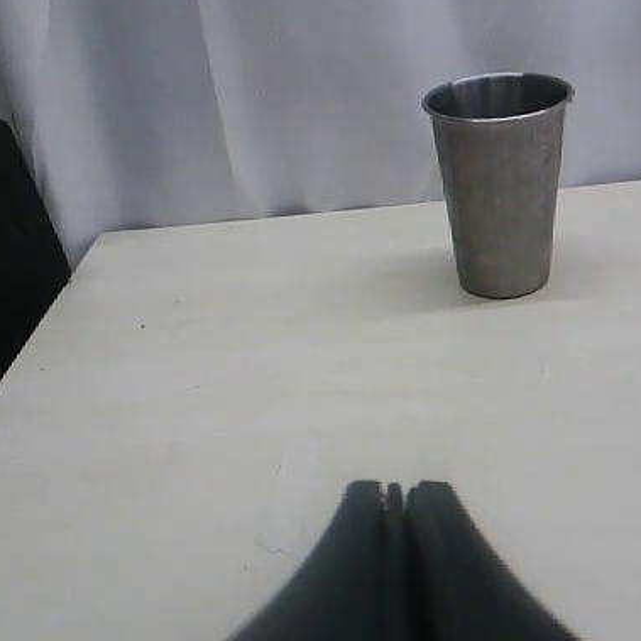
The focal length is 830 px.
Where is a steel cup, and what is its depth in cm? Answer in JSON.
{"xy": [499, 181], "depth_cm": 48.7}
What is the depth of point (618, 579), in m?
0.337
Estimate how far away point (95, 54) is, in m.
0.622
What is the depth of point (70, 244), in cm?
68.8
